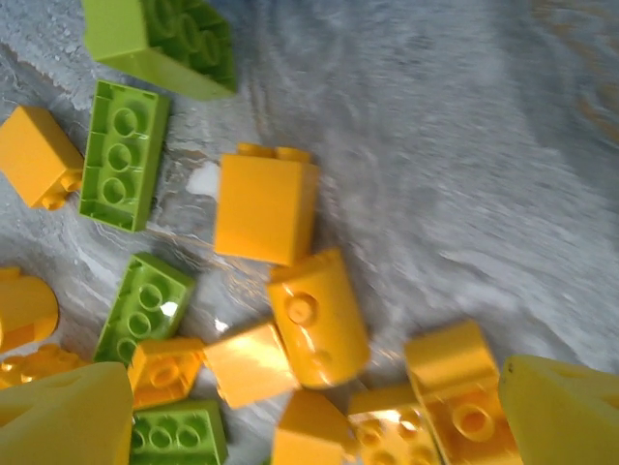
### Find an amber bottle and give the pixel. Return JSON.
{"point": null}

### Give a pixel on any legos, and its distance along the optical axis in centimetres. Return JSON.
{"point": [266, 208], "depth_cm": 14.0}

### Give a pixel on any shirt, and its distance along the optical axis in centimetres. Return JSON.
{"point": null, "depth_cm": null}

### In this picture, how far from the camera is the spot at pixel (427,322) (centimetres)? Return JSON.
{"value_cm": 16.4}

